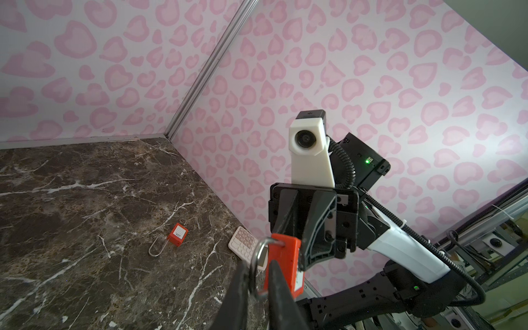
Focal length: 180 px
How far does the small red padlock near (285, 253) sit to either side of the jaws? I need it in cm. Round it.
right: 2
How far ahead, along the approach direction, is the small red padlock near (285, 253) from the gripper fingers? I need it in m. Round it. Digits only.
0.03
